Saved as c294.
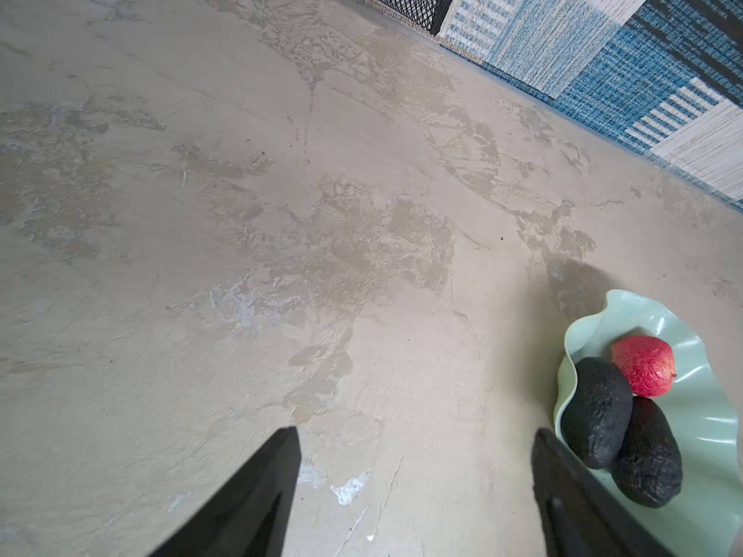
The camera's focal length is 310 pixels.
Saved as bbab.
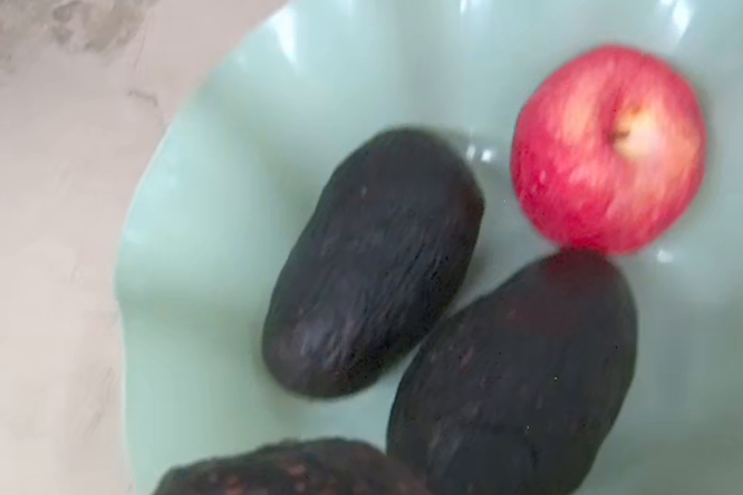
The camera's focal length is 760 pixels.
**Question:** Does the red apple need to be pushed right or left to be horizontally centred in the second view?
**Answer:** left

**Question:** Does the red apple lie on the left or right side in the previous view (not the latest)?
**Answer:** right

